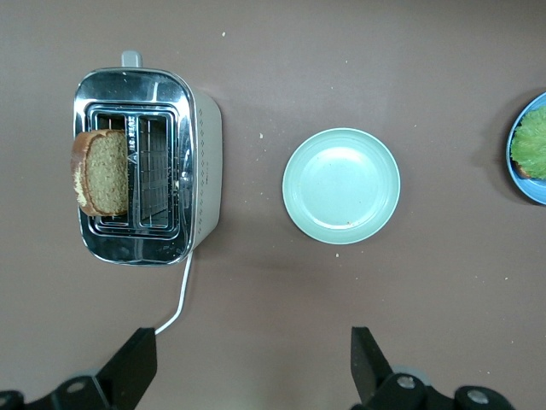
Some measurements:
Which way should the camera pan to bring the toaster to the middle of the frame: left or right? Answer in JSON.
Answer: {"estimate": "left"}
Is the toaster's pixel x-coordinate less than half the image width? Answer in JSON.
Answer: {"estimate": "yes"}
